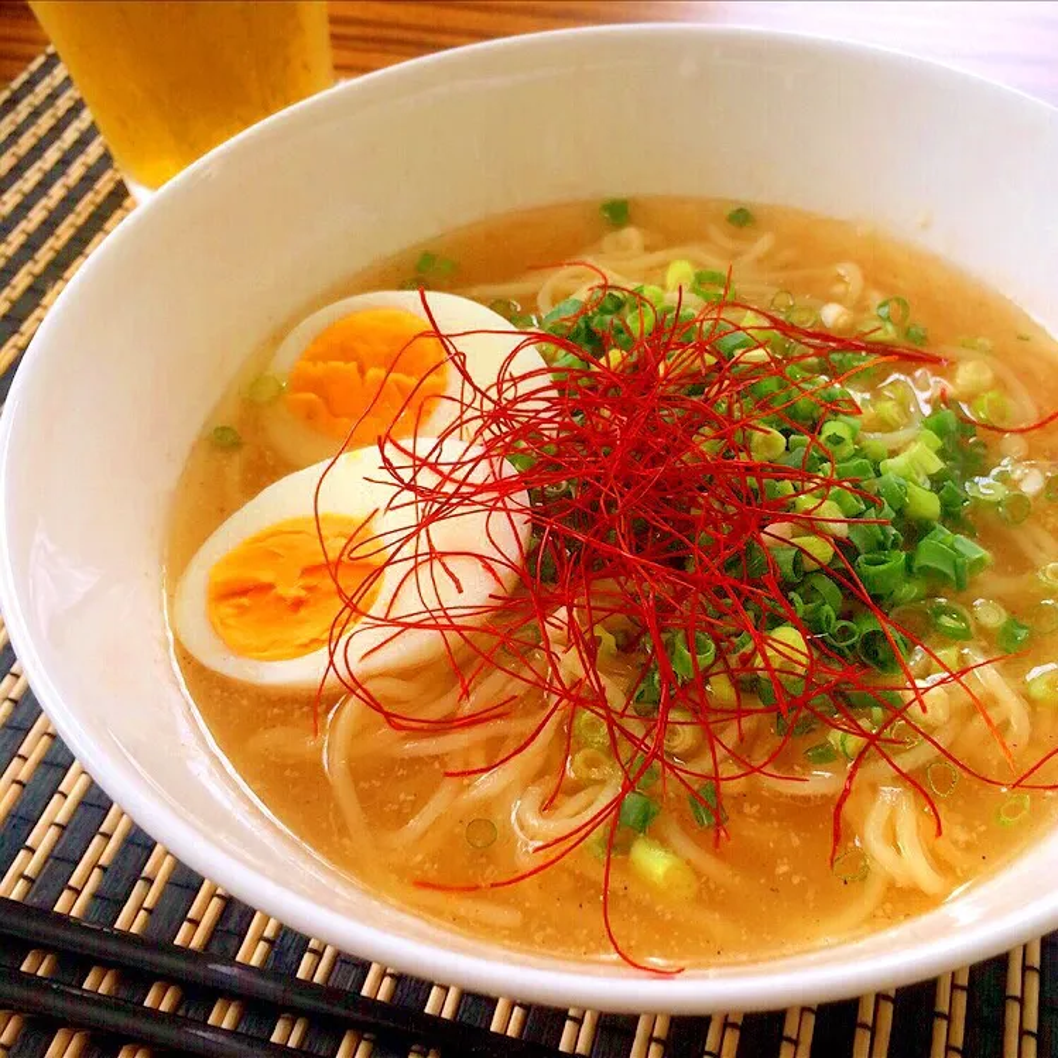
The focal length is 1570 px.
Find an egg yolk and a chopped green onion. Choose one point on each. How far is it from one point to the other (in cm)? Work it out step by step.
Egg yolk: pixel (288, 586), depth ~ 22.9 cm
Chopped green onion: pixel (663, 869), depth ~ 20.9 cm
Offset in the image plane ~ 6.4 cm
Depth offset = 22.9 - 20.9 = 2.0 cm
Straight-line distance = sqrt(offset in the image plane**2 + depth offset**2) = sqrt(6.4**2 + 2.0**2) = 6.7 cm
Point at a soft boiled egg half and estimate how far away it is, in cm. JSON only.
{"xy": [359, 548], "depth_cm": 23.1}
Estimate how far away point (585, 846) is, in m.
0.213
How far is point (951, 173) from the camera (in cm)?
26.9
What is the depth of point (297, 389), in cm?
25.9
